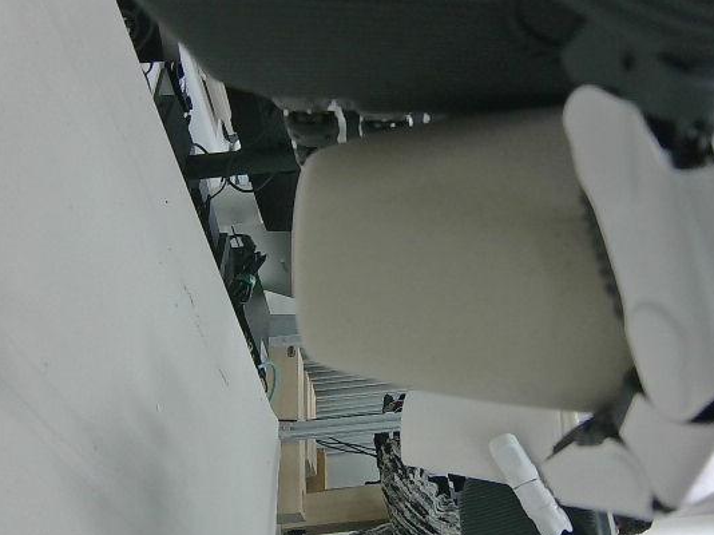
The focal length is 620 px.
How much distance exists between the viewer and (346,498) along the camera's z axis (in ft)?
5.636

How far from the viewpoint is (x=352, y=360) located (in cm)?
11.9

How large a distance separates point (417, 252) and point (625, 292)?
0.037 meters

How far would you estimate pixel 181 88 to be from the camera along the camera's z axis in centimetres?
101.6

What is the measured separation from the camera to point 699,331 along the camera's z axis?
0.243 ft

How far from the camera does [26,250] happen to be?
412 millimetres

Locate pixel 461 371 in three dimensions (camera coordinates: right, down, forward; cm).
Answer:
(1.9, 1.8, 10.9)

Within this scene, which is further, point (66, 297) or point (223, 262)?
point (223, 262)

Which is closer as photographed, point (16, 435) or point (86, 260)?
point (16, 435)

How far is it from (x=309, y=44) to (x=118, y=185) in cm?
53.4

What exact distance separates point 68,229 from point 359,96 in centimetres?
43.5

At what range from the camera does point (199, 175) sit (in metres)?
0.959

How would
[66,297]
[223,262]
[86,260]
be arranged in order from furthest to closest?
[223,262]
[86,260]
[66,297]

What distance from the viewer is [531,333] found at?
4.02 inches

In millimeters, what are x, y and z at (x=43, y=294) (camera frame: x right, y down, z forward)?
(-213, 19, 429)

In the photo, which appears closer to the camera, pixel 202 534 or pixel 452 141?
pixel 452 141

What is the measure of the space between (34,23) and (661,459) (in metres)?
0.490

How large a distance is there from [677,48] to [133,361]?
1.892 feet

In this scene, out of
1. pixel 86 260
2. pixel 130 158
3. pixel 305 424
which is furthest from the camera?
pixel 305 424

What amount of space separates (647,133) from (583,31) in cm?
1.4

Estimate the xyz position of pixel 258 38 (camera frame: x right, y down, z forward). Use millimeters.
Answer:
(-13, -30, 82)

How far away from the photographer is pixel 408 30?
78 millimetres

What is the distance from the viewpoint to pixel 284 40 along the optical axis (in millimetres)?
82
